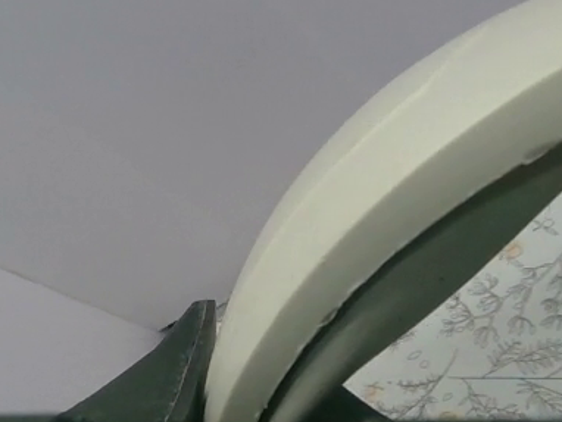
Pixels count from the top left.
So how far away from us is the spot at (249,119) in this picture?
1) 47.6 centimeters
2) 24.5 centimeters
1
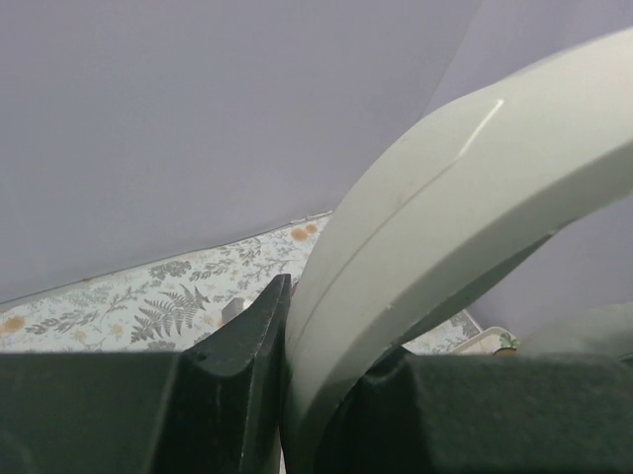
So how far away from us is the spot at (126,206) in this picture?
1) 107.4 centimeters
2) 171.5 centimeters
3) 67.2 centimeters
3
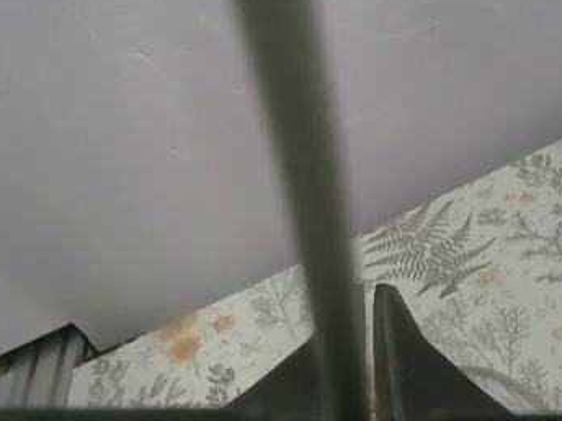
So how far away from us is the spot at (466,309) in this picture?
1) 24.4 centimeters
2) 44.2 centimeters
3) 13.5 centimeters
2
